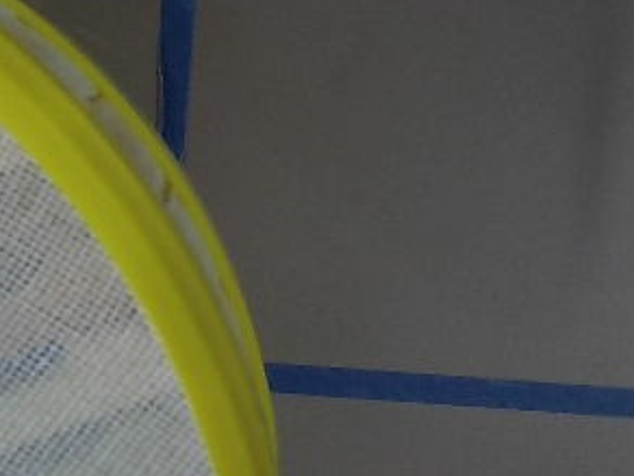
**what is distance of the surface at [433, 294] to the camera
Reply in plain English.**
It's roughly 322 mm from the lens.

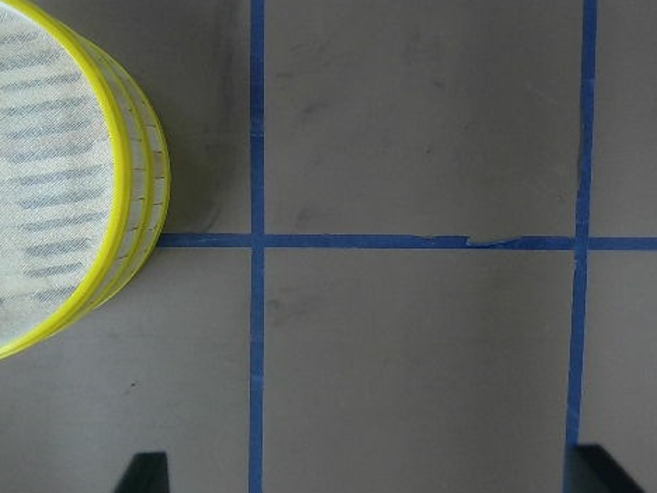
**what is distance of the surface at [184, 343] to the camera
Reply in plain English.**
It's roughly 486 mm from the lens.

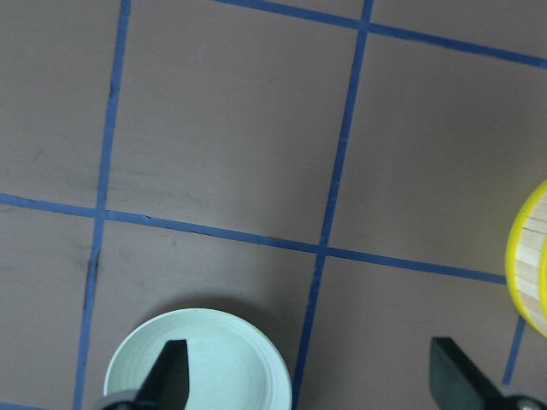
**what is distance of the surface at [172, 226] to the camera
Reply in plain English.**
It's roughly 424 mm from the lens.

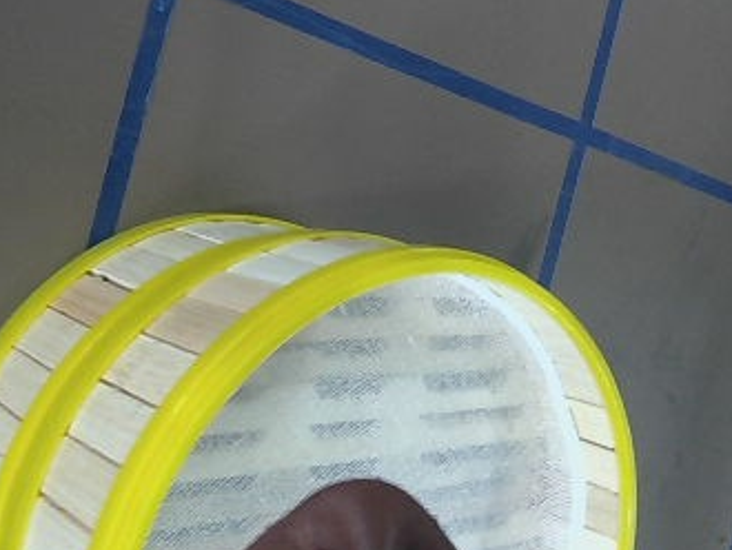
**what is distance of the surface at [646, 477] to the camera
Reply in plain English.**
It's roughly 609 mm from the lens.

